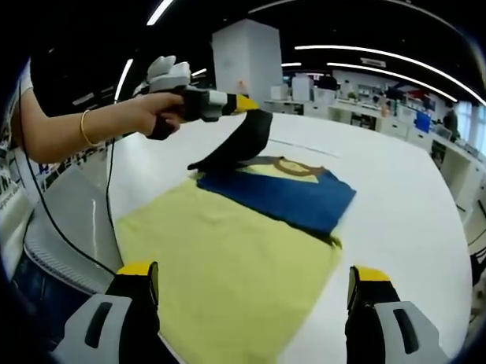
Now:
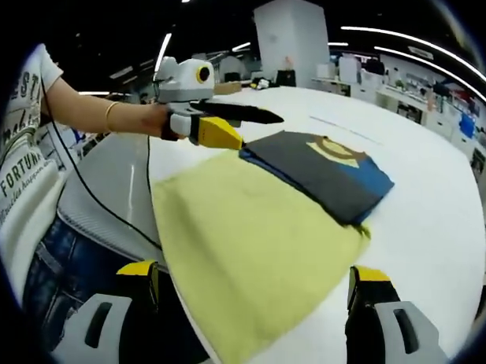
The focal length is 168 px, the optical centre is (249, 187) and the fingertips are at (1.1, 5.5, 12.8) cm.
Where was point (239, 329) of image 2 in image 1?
[230, 356]
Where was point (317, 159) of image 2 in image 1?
[276, 180]
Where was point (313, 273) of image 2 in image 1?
[292, 290]
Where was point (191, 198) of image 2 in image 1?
[154, 232]
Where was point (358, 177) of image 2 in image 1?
[319, 191]
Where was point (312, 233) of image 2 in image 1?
[282, 252]
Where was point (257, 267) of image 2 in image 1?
[233, 293]
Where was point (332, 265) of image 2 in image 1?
[310, 279]
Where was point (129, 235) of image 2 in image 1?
[97, 274]
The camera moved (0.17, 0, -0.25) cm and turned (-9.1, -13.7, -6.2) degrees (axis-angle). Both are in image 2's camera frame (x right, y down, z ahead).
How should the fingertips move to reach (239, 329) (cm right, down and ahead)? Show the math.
Same point in image 1: (230, 356)
Lens distortion: too large to triangulate
Estimated depth ≈ 12.6 cm
Right of the camera ≈ -1.0 cm
Down from the camera ≈ 14.5 cm
Offset = (right, down, depth) - fingertips = (-1.0, 14.5, 12.6) - (1.1, 5.5, 12.8) = (-2.1, 9.0, -0.2) cm
Between the fingers? no
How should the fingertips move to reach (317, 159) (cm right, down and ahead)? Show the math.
Same point in image 1: (276, 180)
Lens distortion: small
With the camera's turn undone = (276, 180) rotated by (9.1, 13.7, 6.2) degrees = (323, 157)
Shift in x = 323 - 317 = 6 px, too small to triangulate
Estimated depth ≈ 33.2 cm
Right of the camera ≈ 14.4 cm
Down from the camera ≈ -6.1 cm
Offset = (right, down, depth) - fingertips = (14.4, -6.1, 33.2) - (1.1, 5.5, 12.8) = (13.3, -11.6, 20.4) cm
Between the fingers? no
